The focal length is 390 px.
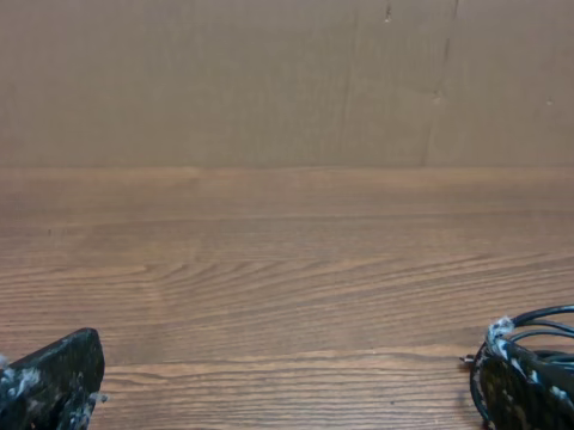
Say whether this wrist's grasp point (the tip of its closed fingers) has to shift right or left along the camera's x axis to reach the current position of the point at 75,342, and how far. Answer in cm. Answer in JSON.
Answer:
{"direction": "left", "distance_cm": 4.8}

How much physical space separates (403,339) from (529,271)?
185 mm

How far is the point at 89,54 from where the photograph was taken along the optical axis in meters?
0.52

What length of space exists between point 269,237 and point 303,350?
164mm

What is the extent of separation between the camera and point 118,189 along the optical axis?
1.751 ft

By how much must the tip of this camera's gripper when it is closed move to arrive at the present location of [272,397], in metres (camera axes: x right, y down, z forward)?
(-0.012, 0.092, 0.173)

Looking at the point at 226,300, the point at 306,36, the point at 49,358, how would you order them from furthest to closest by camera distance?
the point at 306,36
the point at 226,300
the point at 49,358

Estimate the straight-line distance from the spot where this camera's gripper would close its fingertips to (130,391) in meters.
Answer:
0.22

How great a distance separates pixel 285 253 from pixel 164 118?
30.0 cm

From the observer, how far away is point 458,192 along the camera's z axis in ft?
1.83

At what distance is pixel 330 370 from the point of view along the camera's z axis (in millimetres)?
288

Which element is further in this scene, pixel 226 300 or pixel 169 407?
pixel 226 300

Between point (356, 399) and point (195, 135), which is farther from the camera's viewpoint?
point (195, 135)

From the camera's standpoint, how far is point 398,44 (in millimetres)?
553

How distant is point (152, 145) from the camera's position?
59.0 centimetres

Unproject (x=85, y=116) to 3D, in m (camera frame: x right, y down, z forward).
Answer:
(-0.288, -0.141, 0.561)

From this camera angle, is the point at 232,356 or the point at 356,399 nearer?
the point at 356,399

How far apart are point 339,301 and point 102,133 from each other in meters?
0.43

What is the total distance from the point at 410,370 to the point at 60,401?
0.863 feet

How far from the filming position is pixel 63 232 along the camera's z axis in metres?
0.44

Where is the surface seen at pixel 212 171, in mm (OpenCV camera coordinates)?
(-113, -66, 596)

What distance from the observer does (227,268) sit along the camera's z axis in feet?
1.28

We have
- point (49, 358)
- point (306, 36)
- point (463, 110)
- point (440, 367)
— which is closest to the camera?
point (49, 358)

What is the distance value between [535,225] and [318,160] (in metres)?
0.32

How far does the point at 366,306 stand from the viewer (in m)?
0.35

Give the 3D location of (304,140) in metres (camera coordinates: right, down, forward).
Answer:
(0.027, -0.117, 0.609)

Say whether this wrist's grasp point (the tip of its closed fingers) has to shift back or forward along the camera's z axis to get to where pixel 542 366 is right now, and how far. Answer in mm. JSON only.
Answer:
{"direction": "back", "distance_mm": 22}
